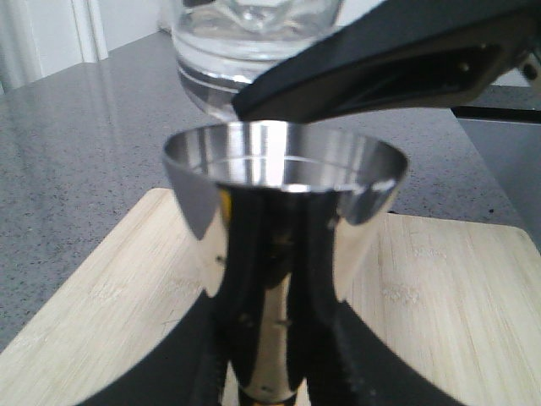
Which one is more distant from the lens: the steel jigger at (x=282, y=219) or the surface at (x=20, y=182)?
surface at (x=20, y=182)
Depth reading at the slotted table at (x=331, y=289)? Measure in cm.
slotted table not visible
